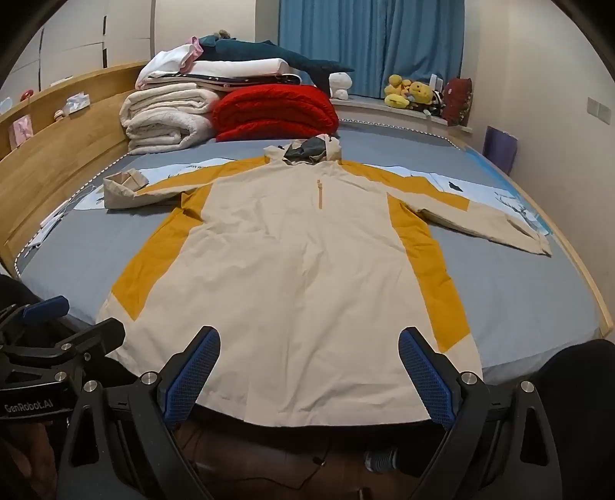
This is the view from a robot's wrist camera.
(1) Along the viewing direction, how far away is pixel column 291, row 58? Use a full sentence.
Solution: Pixel column 291, row 58 sits 864 millimeters from the camera.
(2) Is pixel column 255, row 296 at a shallower depth than pixel column 265, row 115?
Solution: Yes
(3) Determine whether pixel column 148, row 206 or pixel column 300, row 245 is closer to the camera. Use a full sentence.
Solution: Between pixel column 148, row 206 and pixel column 300, row 245, the one closer to the camera is pixel column 300, row 245.
(4) Please report the distance between the lens and pixel column 381, row 107. Use a full sentence.
Solution: From the lens, pixel column 381, row 107 is about 1231 millimeters away.
(5) What is the depth value of pixel column 157, row 288? Use a full sentence.
Solution: The camera is separated from pixel column 157, row 288 by 347 millimeters.
(6) Tell me the distance between pixel column 300, row 245 and pixel column 255, row 296. Use a full sentence.
Solution: The Euclidean distance from pixel column 300, row 245 to pixel column 255, row 296 measures 131 millimeters.
(7) Next, the distance between pixel column 148, row 206 and pixel column 157, row 288. Use a full sentence.
Solution: distance from pixel column 148, row 206 to pixel column 157, row 288 is roughly 355 millimeters
